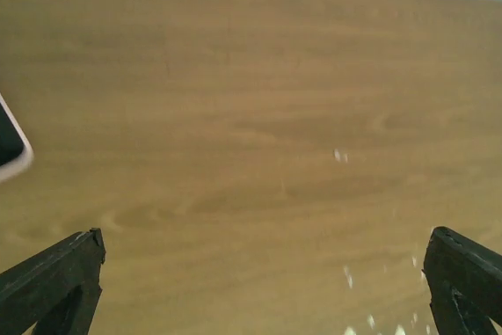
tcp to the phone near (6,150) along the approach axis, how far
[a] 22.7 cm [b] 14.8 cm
b
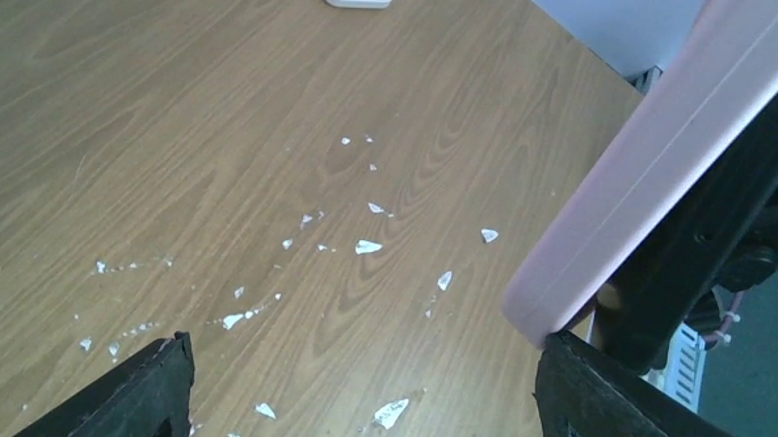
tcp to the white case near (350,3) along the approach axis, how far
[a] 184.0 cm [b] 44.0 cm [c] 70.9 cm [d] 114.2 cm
b
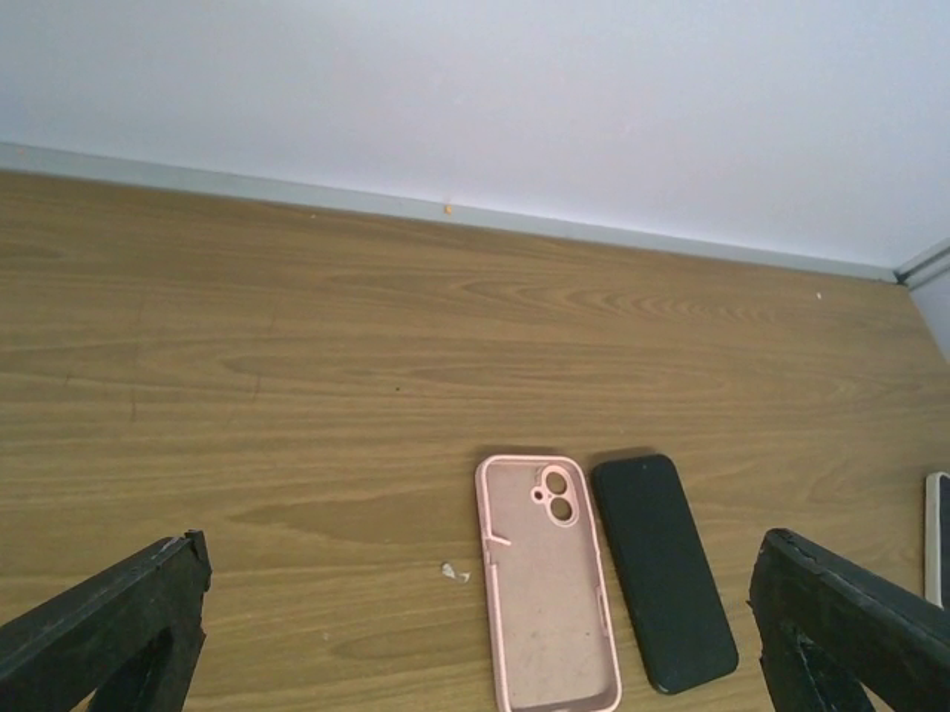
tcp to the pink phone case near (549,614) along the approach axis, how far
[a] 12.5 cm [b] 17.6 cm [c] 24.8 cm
b
